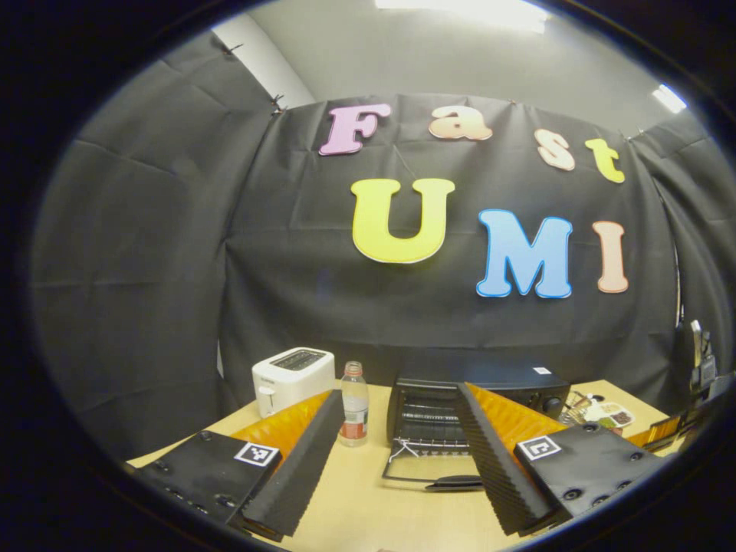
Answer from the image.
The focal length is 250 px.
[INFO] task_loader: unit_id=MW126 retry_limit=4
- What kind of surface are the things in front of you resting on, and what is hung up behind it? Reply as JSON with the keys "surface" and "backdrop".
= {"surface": "light wooden table", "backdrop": "black cloth"}
- Estimate the distance between the camera and the electric oven at (433, 414). I need it in inches.
= 17.4
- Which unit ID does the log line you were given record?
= The log line records the unit ID MW126.
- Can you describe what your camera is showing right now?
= A fisheye view shows your two gripper fingers over a table with a white toaster, a clear bottle and a black toaster oven with its door open, in front of a dark curtain with colorful letters.
- Compute the depth of the bottle at (354, 404) in camera coordinates. I need it in inches.
= 16.2
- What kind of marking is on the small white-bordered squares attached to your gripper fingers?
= Black-and-white square marker patterns
- distance from the electric oven at (433, 414) to the bottle at (354, 404)? I need it in inches.
= 7.2
